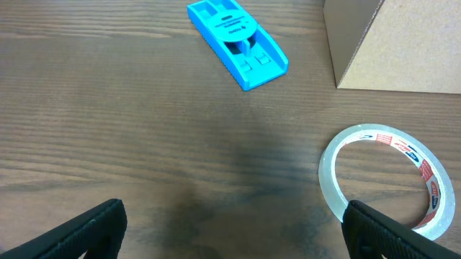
In the plane at right angles to the fingers, the tool must move to align with the blue eraser near (247, 50) by 1.6 cm right and 4.0 cm up.
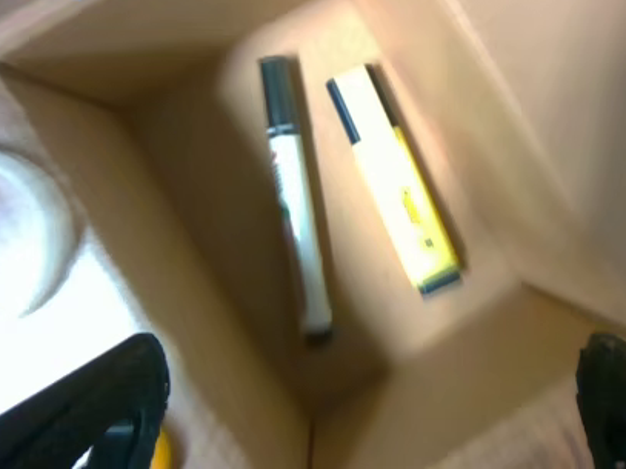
In the plane at right angles to the fingers, the tool must move to align with the box near (116, 69) by 10.3 cm left and 3.2 cm up.
